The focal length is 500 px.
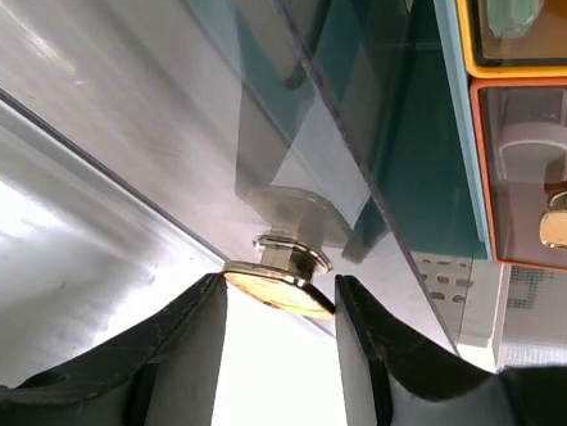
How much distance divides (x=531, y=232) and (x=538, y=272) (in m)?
0.151

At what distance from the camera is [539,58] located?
14.0 cm

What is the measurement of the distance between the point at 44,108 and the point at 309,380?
0.209 meters

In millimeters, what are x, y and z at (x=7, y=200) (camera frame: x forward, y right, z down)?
(114, -62, -3)

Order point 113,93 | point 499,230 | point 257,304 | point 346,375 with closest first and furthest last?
point 346,375 → point 113,93 → point 257,304 → point 499,230

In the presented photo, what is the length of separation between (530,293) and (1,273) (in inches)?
14.00

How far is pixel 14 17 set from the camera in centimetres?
11.3

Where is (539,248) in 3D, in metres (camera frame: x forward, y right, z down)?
(0.257, 0.133, 0.018)

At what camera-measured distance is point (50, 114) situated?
123mm

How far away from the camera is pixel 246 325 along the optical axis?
21.3 centimetres

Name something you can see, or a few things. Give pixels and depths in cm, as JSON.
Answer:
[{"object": "small gold knob", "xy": [280, 286], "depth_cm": 13.8}]

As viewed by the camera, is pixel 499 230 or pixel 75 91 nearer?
pixel 75 91

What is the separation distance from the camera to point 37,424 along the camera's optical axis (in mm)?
45

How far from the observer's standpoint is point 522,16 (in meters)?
0.128

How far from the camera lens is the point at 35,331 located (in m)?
0.123

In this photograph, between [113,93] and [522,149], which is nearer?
[113,93]

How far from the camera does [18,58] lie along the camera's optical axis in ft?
0.376

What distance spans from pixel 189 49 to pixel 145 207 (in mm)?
54
